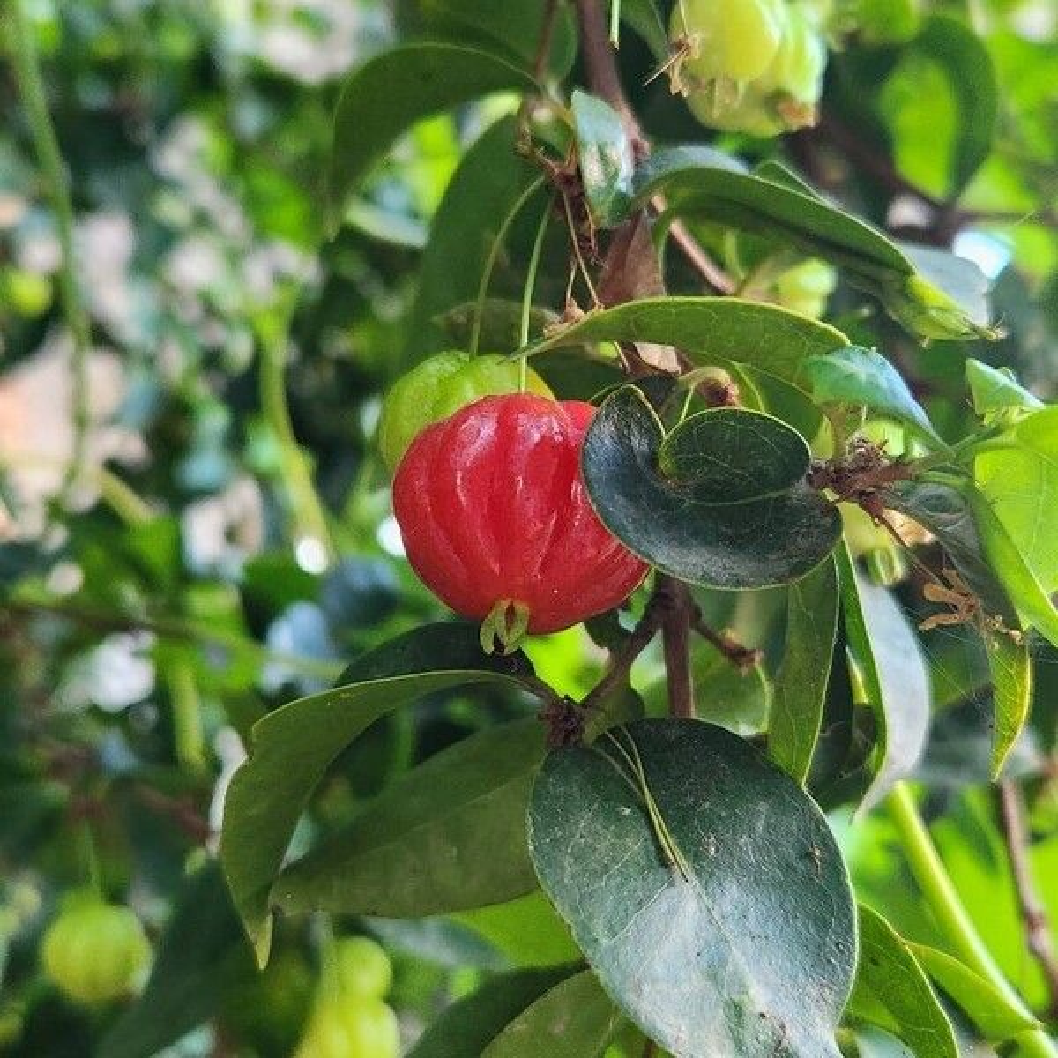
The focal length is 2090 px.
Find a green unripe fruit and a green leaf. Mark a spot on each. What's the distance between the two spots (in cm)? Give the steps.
Green unripe fruit: pixel (445, 395), depth ≈ 22.0 cm
Green leaf: pixel (323, 741), depth ≈ 21.5 cm
Offset across the image ≈ 3.8 cm
Depth offset = 22.0 − 21.5 = 0.5 cm
Straight-line distance = √(offset across the image² + depth offset²) = √(3.8² + 0.5²) = 3.8 cm
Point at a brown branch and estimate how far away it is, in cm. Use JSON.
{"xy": [678, 646], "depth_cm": 22.1}
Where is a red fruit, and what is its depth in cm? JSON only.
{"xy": [510, 517], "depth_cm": 20.3}
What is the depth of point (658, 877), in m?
0.193
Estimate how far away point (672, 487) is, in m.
0.198
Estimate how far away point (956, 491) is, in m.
0.198
